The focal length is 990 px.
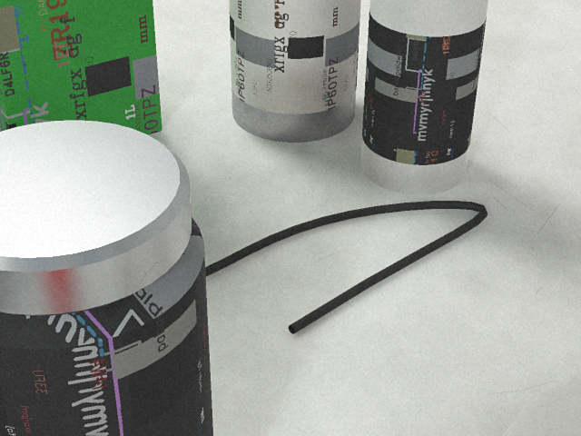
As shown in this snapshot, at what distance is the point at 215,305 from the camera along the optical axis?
0.364 metres

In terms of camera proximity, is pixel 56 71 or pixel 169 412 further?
pixel 56 71

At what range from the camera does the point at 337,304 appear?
1.185 ft

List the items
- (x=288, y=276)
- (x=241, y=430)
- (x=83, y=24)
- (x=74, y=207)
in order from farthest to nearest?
1. (x=83, y=24)
2. (x=288, y=276)
3. (x=241, y=430)
4. (x=74, y=207)

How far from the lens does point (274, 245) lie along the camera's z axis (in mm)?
394

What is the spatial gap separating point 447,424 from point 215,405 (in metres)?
0.075

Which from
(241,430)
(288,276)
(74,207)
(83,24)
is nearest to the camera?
(74,207)

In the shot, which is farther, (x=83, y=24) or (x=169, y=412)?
(x=83, y=24)

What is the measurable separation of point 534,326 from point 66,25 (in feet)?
0.733

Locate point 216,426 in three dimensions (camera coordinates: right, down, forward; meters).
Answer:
(-0.023, 0.066, 0.315)

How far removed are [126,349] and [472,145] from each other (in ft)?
0.929

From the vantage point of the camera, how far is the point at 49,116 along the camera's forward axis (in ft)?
1.410

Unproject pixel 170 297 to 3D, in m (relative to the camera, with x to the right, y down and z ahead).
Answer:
(-0.026, 0.017, 0.215)

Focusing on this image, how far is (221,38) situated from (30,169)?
343mm

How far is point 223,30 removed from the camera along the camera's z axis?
562 millimetres

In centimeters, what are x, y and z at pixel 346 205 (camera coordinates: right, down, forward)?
(2.3, -0.5, 41.8)

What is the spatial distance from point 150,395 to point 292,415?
10.6 cm

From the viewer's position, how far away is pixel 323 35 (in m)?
0.432

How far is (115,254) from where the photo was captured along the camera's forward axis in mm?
199

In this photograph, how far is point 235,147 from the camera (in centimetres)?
45.6

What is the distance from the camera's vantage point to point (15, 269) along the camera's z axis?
0.639ft

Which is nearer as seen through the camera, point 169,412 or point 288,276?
point 169,412

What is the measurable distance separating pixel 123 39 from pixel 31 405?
0.817 ft
